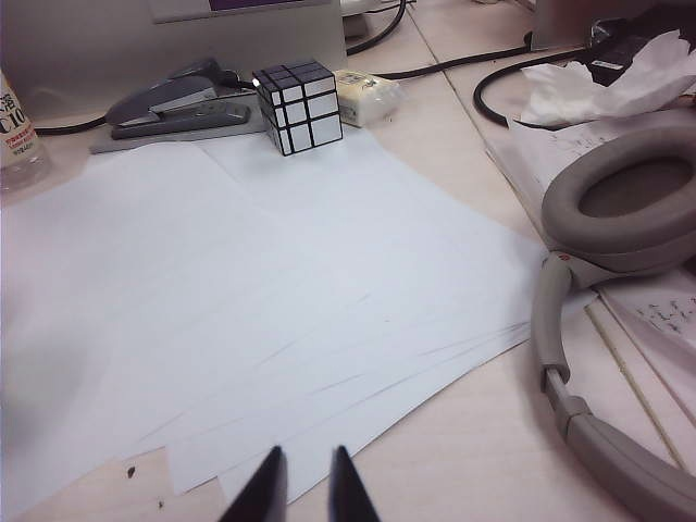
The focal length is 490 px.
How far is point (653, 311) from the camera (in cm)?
24.7
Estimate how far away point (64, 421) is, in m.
0.244
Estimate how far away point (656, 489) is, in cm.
16.9
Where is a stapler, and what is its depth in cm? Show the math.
Pixel: (191, 100)
Edge pixels: (175, 72), (183, 130)
Apparent span = sqrt((183 - 175)^2 + (130 - 72)^2) = 59 px
Actual span ≈ 5.3 cm
Depth = focal length * actual span / apparent span = 490 * 5.3 / 59 = 44.0 cm
